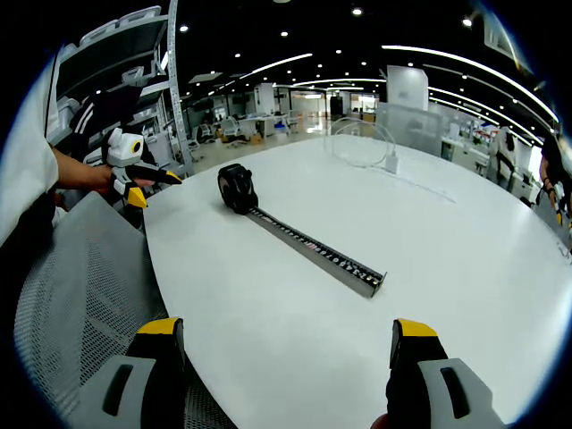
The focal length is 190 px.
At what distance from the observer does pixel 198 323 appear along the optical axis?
0.549ft

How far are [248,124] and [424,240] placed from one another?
5.193 m

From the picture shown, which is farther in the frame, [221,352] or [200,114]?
[200,114]

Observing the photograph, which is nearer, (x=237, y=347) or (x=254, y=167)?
(x=237, y=347)

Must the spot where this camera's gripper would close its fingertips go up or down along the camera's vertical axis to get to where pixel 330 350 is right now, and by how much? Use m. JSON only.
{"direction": "down", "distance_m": 0.049}

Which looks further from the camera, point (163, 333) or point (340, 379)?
point (340, 379)

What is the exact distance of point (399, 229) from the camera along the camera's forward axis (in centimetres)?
26.5

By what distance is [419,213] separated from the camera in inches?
11.65

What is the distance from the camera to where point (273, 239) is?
0.276 metres

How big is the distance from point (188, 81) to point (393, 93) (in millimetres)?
5845

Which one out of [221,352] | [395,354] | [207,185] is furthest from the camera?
[207,185]

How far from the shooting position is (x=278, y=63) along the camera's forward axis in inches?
156.79

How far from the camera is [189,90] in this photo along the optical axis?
4.102m

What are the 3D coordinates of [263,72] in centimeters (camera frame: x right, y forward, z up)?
(-78.2, 445.7, 484.0)

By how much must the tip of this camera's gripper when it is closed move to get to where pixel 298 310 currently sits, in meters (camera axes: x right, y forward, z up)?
(0.007, 0.053, -0.023)

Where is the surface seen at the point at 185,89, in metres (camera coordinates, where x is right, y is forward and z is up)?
(-3.134, 4.009, 4.187)

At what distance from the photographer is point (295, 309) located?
0.180 metres

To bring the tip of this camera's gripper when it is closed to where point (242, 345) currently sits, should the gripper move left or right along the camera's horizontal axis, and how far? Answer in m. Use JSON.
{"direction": "left", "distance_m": 0.047}

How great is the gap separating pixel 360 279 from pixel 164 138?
4.648 feet

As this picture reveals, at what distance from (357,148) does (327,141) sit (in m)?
0.166

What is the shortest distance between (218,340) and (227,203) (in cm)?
27.6

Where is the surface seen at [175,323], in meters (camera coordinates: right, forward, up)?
(-0.070, 0.091, -0.060)

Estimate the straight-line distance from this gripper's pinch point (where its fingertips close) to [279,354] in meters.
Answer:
0.056

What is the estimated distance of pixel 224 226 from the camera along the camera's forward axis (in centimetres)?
31.6

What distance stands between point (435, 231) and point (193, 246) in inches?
15.95

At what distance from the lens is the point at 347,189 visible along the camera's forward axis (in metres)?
0.384

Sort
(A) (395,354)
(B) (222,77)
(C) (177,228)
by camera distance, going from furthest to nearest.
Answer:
(B) (222,77) → (C) (177,228) → (A) (395,354)
